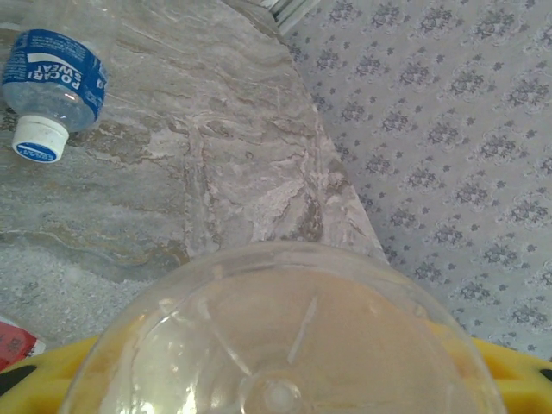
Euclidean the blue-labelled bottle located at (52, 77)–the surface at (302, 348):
0.27 metres
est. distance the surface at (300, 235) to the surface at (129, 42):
0.31 metres
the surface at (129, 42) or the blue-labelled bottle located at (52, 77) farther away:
the surface at (129, 42)
